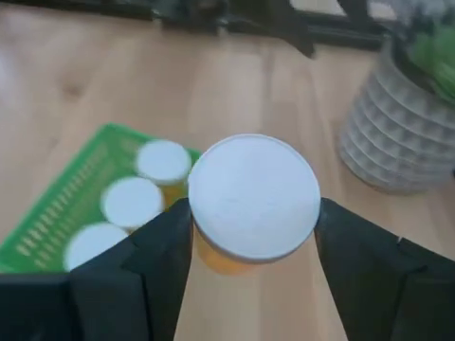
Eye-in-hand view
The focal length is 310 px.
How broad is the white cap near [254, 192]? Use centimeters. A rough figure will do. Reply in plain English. Measured across, the white cap near [254, 192] comes to 4 centimeters.
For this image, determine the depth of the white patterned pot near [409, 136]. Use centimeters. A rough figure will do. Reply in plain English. The scene depth at the white patterned pot near [409, 136] is 29 centimeters.
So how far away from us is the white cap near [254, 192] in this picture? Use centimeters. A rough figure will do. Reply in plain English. The white cap near [254, 192] sits 10 centimeters from the camera.
